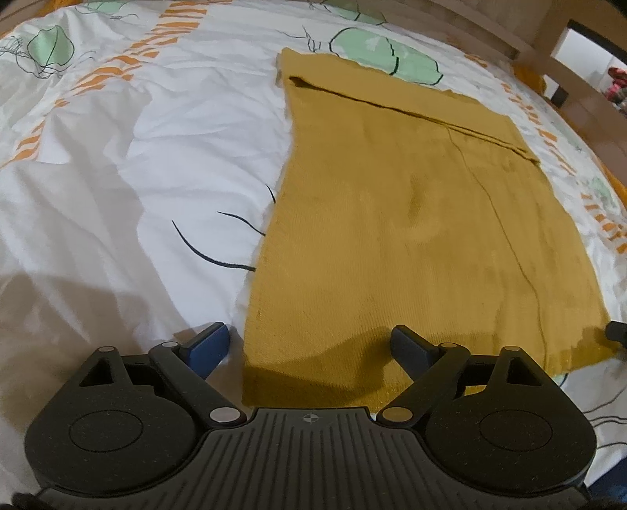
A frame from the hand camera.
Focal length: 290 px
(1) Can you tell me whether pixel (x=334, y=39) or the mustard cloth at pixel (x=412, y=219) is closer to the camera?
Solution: The mustard cloth at pixel (x=412, y=219) is nearer.
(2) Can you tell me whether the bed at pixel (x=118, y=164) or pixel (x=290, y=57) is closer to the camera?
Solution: The bed at pixel (x=118, y=164) is nearer.
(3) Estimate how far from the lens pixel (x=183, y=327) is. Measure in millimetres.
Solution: I'd estimate 127 mm.
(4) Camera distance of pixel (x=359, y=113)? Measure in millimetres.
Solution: That's 267 mm.
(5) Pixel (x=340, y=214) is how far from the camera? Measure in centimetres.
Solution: 17.2 cm, roughly.
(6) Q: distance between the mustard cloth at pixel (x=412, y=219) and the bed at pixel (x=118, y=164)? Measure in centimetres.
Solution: ~21.0 cm
